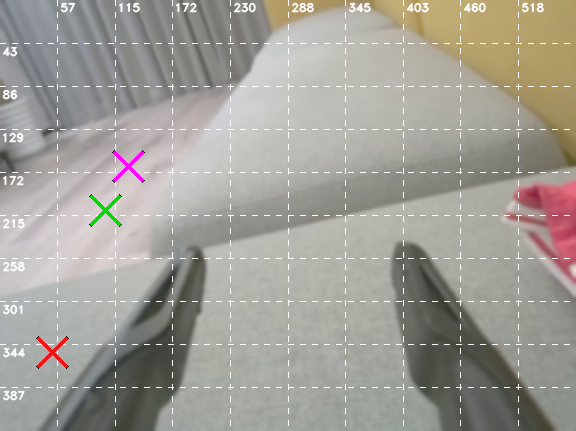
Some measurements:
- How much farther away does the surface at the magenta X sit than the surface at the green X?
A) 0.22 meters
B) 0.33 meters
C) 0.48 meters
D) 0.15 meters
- C
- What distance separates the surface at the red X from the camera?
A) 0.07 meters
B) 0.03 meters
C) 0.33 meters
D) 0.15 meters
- C
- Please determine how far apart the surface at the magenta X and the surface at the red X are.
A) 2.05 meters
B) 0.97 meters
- A
